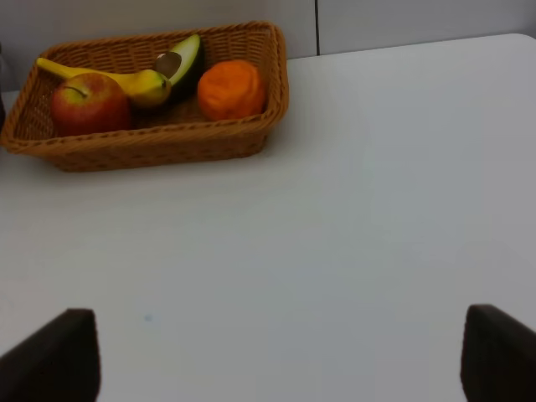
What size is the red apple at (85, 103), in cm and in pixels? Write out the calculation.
True size ≈ 7.5 cm
Edges: (50, 108), (127, 99)
Apparent size = sqrt((127 - 50)^2 + (108 - 99)^2) = 78 px
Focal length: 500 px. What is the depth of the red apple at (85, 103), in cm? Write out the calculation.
Depth = focal length * true size / apparent size = 500 * 7.5 / 78 = 48.1 cm
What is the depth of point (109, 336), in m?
0.419
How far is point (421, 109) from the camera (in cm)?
56.7
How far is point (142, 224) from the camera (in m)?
0.499
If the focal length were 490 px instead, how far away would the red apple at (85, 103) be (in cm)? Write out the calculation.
Depth = focal length * true size / apparent size = 490 * 7.5 / 78 = 47.1 cm
